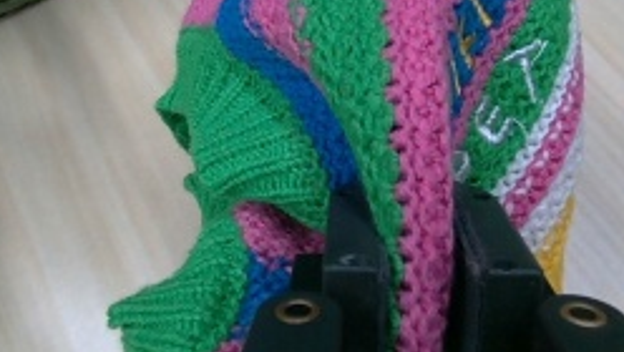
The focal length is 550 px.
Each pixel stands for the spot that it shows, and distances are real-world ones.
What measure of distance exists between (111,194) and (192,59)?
0.461 ft

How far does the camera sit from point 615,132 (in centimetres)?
22.5

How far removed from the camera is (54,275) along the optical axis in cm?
23.8

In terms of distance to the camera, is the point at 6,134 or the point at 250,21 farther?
the point at 6,134

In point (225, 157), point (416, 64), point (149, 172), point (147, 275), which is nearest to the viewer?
point (416, 64)

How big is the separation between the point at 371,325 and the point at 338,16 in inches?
2.07

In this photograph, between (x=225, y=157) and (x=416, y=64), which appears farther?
(x=225, y=157)

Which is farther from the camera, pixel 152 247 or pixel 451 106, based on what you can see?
pixel 152 247

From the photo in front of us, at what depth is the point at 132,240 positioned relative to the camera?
0.787ft

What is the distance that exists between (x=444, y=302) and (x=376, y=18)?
0.05 m

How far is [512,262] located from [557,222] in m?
0.04

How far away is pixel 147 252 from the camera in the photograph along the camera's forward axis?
23.6 cm

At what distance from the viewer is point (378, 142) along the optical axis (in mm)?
85

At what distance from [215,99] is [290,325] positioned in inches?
2.52

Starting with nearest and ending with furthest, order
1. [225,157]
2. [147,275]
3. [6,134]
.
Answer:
[225,157] → [147,275] → [6,134]

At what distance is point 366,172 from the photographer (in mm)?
86

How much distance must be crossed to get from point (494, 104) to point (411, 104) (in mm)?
24

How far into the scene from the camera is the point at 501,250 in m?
0.07

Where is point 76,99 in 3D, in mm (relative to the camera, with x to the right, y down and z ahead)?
(-115, -38, 278)

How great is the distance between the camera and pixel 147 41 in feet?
0.94

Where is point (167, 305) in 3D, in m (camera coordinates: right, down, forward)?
(-0.026, 0.023, 0.100)

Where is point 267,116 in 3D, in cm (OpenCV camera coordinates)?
(-0.8, -1.1, 10.6)

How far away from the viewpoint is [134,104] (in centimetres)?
27.1
